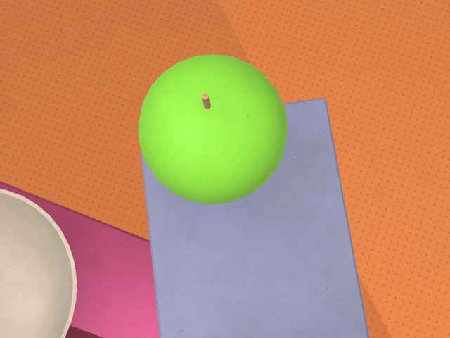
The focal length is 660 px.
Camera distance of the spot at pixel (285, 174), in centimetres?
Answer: 29cm
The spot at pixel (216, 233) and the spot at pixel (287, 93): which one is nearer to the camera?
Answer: the spot at pixel (216, 233)
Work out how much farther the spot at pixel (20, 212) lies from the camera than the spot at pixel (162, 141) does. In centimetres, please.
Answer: 28cm
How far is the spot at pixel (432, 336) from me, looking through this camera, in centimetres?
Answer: 136cm
